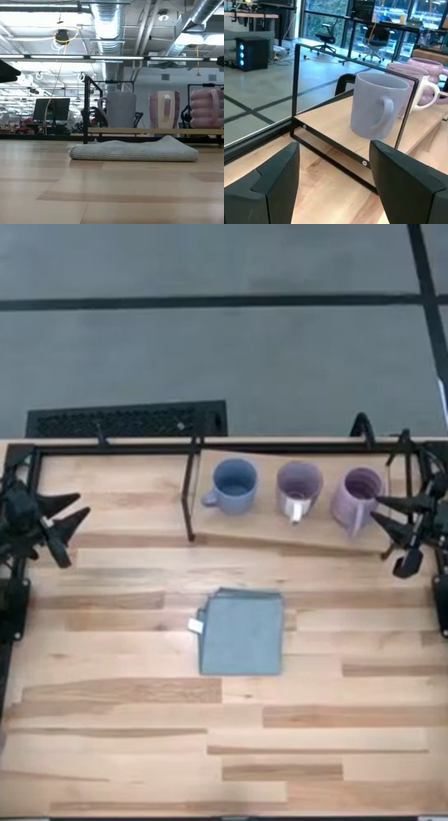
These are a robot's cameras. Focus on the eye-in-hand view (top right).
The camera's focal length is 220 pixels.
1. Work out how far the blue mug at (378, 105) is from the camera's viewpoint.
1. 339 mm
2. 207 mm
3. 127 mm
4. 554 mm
1. 339 mm
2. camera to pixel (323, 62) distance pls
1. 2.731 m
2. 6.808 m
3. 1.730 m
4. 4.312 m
4. 4.312 m
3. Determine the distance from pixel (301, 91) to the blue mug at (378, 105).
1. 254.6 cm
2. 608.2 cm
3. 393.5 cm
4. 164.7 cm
1. 254.6 cm
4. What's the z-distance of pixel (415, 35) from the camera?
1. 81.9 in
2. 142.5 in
2. 142.5 in
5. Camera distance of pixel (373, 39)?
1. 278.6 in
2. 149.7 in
2. 149.7 in
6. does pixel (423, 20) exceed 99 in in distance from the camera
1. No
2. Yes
2. Yes
